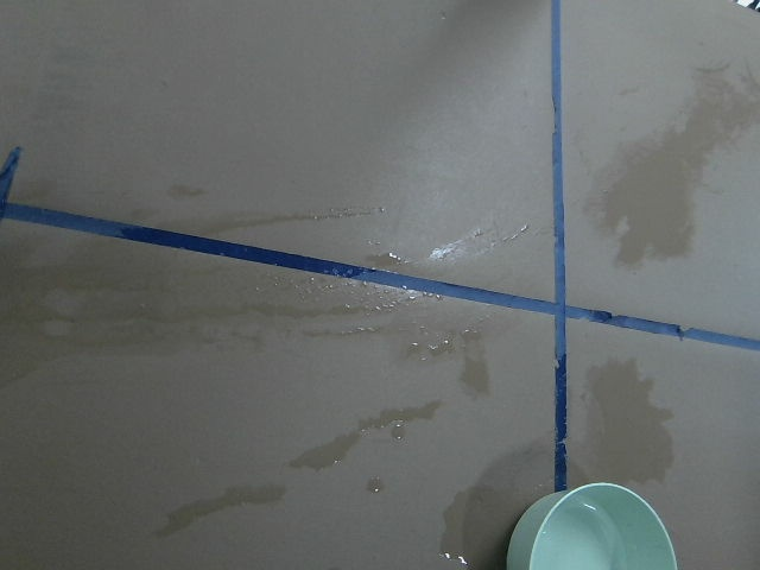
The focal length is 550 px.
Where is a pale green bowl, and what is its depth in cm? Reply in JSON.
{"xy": [595, 530], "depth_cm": 40.5}
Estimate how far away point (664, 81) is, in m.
0.548
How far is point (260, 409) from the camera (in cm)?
34.9
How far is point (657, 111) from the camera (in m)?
0.535
